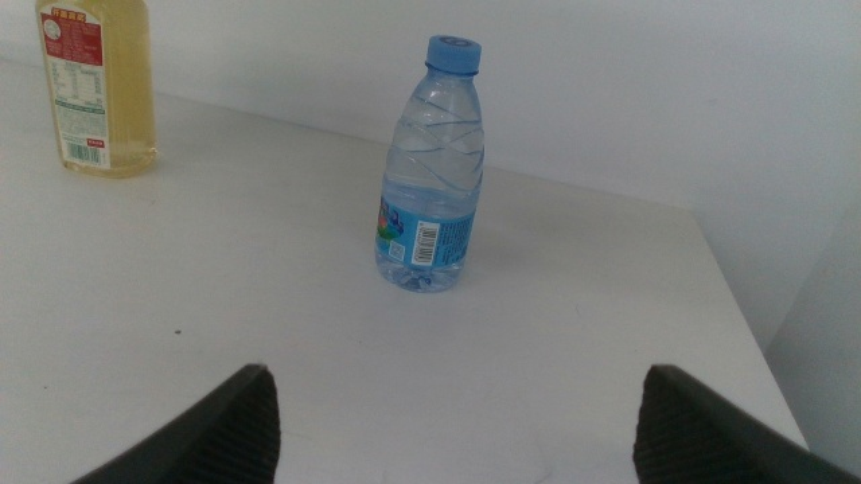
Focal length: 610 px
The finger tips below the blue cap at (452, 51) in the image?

Yes.

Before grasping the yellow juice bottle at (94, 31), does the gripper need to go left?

Yes.

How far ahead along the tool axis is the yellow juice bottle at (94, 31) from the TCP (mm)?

~340 mm.

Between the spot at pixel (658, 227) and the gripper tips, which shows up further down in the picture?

The gripper tips.

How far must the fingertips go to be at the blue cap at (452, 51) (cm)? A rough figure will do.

~27 cm.

